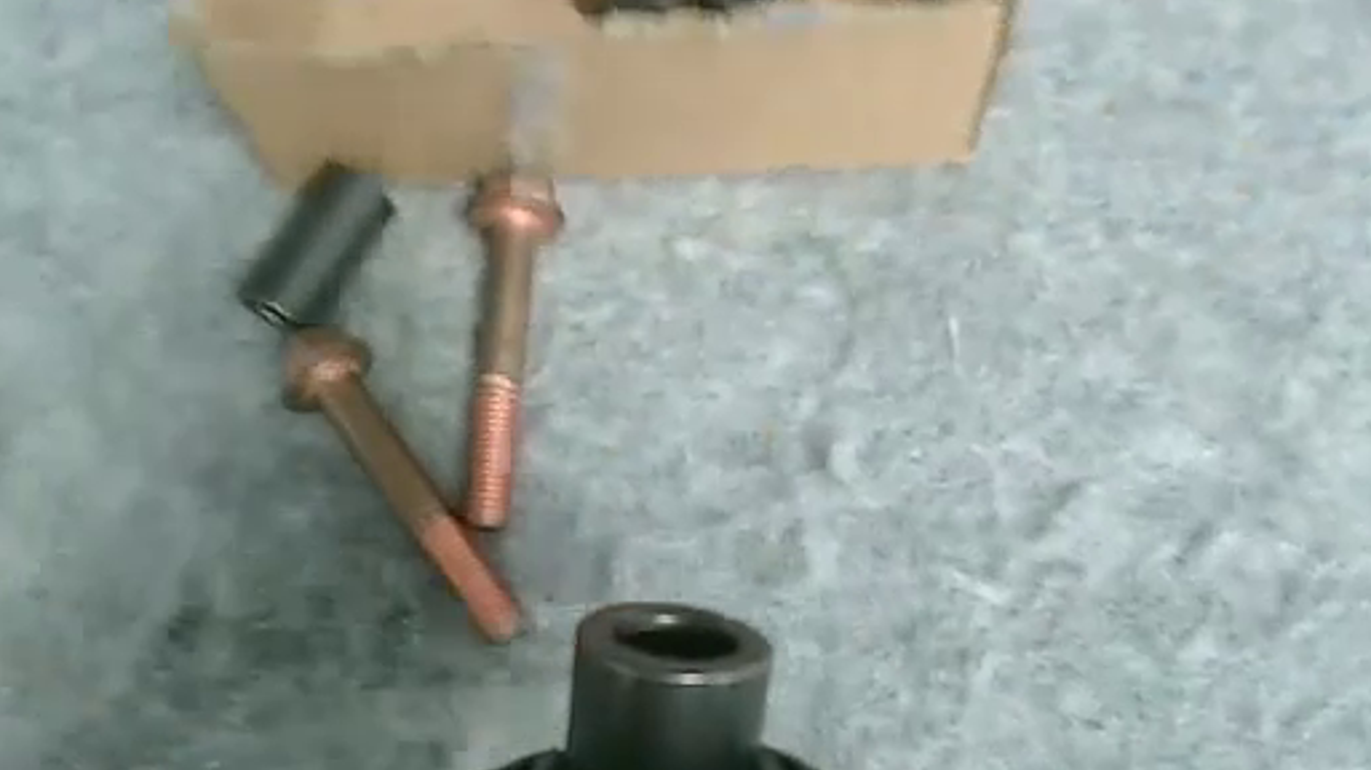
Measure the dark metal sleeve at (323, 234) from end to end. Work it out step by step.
Real size ~ 3.6 cm
Edge pixels: (273, 321), (361, 172)
Size in pixels = sqrt((361 - 273)**2 + (321 - 172)**2) = 173 px
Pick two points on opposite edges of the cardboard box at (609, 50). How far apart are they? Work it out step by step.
Real size ~ 14.8 cm
Edge pixels: (191, 50), (1000, 50)
Size in pixels = 1000 - 191 = 809 px
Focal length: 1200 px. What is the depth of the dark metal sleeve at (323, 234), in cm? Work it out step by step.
Depth = focal length * real size / size in pixels = 1200 * 3.6 / 173 = 25.0 cm
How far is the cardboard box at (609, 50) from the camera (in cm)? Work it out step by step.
Depth = focal length * real size / size in pixels = 1200 * 14.8 / 809 = 22.0 cm
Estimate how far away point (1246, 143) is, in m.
0.257
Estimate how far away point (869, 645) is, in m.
0.231
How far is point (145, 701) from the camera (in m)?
0.236
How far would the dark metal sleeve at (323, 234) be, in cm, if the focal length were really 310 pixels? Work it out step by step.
Depth = focal length * real size / size in pixels = 310 * 3.6 / 173 = 6.5 cm
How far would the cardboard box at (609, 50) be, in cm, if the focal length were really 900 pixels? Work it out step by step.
Depth = focal length * real size / size in pixels = 900 * 14.8 / 809 = 16.5 cm
